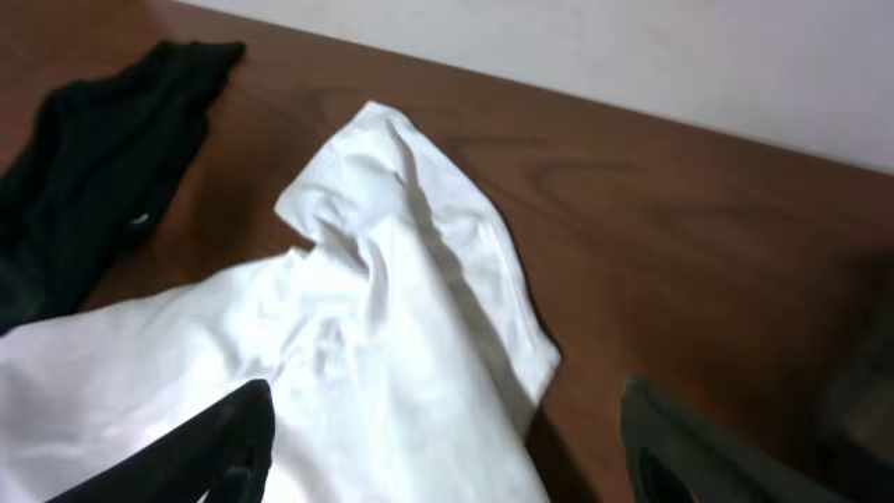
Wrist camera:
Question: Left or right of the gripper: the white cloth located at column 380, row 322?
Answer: left

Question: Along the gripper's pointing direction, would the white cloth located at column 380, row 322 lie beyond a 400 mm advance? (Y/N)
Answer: N

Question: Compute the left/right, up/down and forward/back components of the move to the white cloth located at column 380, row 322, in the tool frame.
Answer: left by 51 mm, down by 132 mm, forward by 233 mm

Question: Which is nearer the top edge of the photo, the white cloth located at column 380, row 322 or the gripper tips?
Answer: the white cloth located at column 380, row 322

